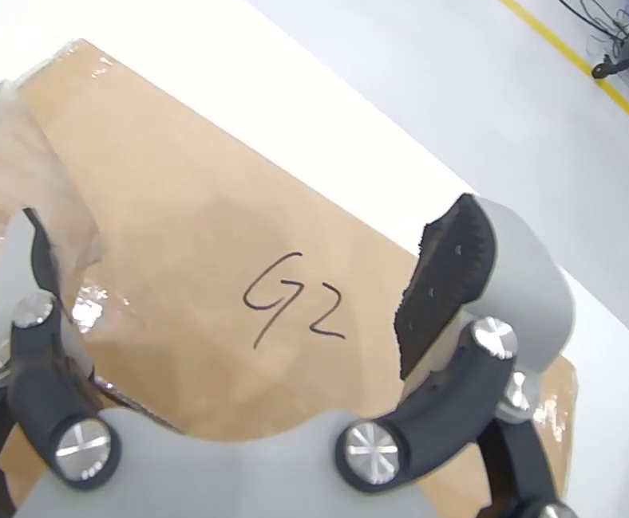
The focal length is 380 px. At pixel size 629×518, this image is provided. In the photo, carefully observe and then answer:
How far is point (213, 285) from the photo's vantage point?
0.519ft

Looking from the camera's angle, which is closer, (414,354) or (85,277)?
(414,354)

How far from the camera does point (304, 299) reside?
0.174 meters

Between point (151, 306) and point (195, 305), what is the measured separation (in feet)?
0.057

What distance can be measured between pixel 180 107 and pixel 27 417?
14.4 cm

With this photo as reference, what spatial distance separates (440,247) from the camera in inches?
3.82

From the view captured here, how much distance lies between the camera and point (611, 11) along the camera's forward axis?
7.264 feet

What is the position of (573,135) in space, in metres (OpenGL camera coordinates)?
(1.108, 0.529, -1.704)

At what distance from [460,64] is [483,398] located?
5.779ft

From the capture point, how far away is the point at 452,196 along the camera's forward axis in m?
0.443

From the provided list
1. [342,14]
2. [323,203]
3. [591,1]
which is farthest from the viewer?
[591,1]

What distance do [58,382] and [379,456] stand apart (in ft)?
0.183

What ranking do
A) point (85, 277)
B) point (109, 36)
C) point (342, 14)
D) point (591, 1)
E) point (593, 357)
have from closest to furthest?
point (85, 277)
point (109, 36)
point (593, 357)
point (342, 14)
point (591, 1)

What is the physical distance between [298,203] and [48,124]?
117mm

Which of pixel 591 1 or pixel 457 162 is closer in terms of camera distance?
pixel 457 162

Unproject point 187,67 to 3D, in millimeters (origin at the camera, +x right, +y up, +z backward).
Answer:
(-124, 188, -337)

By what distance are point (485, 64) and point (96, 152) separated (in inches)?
72.08

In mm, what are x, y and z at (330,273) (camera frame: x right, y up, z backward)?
(6, -6, -182)

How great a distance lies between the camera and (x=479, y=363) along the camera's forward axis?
7.4 centimetres

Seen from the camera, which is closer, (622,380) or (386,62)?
(622,380)

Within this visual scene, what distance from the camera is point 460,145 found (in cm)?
141.3

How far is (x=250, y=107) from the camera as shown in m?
0.360

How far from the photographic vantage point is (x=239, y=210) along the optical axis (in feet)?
0.554
